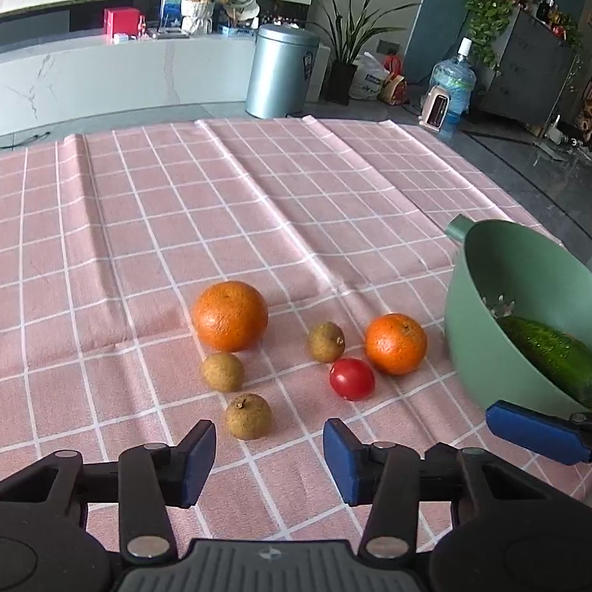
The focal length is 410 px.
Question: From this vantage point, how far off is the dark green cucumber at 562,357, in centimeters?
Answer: 20.3 cm

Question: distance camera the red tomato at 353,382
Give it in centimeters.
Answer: 24.7 cm

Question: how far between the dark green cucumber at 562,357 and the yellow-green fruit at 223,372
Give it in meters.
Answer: 0.210 m

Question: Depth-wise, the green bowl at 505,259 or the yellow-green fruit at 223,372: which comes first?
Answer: the yellow-green fruit

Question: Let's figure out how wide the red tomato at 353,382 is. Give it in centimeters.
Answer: 2.9 cm

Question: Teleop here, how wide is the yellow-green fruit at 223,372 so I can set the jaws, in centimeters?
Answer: 2.5 cm

